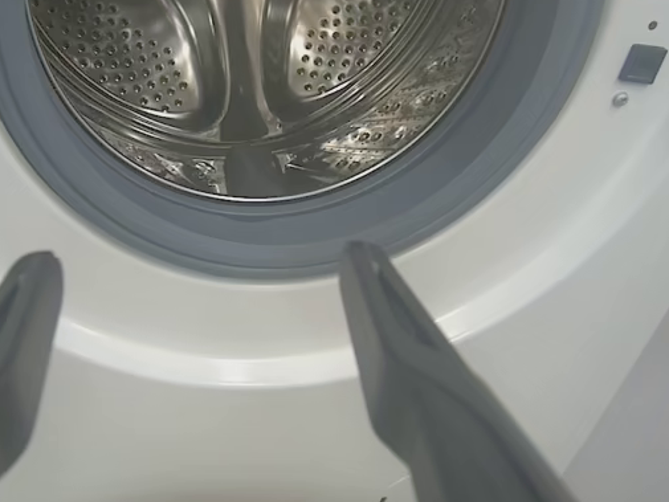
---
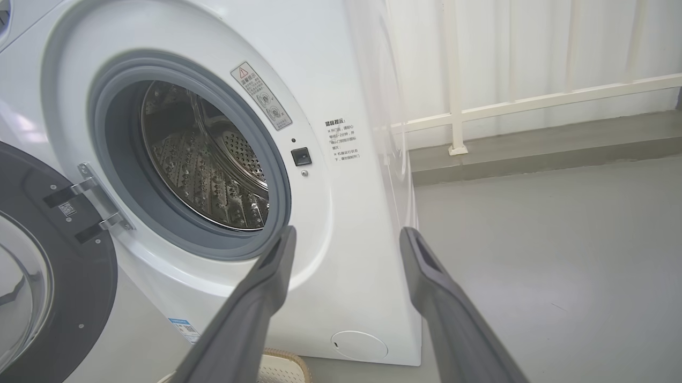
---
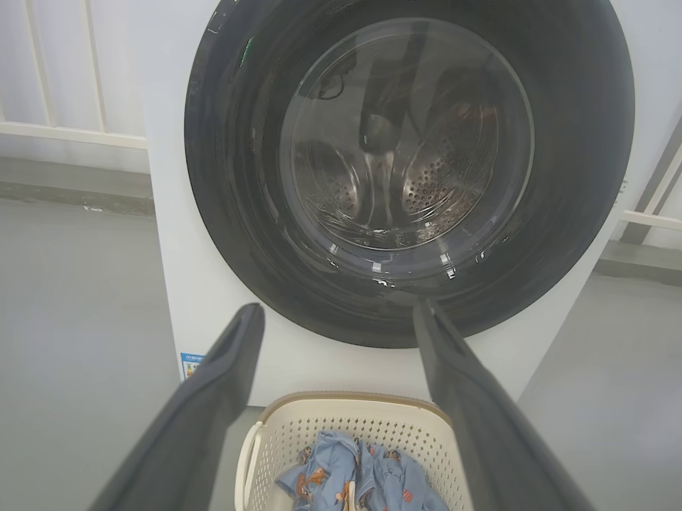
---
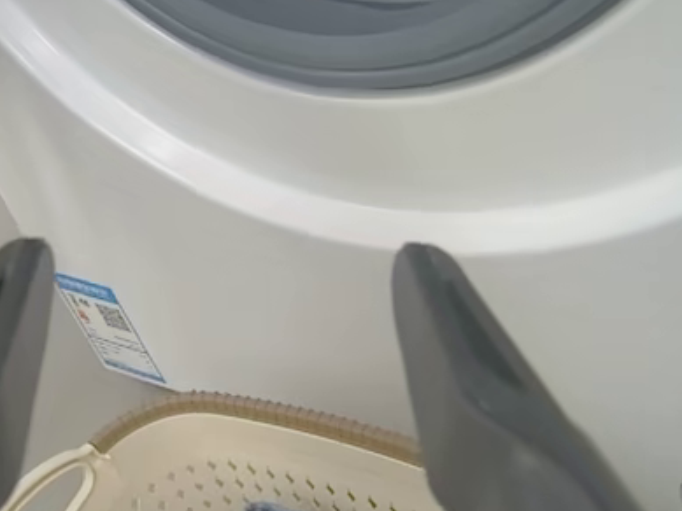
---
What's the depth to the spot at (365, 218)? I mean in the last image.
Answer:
40.3 cm
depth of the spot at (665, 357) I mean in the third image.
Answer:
85.6 cm
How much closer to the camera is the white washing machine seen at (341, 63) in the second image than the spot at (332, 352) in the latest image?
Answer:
24.7 cm
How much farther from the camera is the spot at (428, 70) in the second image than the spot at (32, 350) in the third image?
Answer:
32.1 cm
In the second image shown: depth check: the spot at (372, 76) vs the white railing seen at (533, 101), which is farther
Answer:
The white railing seen at (533, 101)
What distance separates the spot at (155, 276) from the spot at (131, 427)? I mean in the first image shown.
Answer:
11.3 cm
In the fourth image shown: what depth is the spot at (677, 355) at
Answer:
36.3 cm
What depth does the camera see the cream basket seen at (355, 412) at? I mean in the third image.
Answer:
50.0 cm
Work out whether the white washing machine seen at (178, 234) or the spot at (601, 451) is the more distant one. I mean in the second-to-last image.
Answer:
The spot at (601, 451)
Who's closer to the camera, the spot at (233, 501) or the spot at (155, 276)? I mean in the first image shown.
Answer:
The spot at (155, 276)
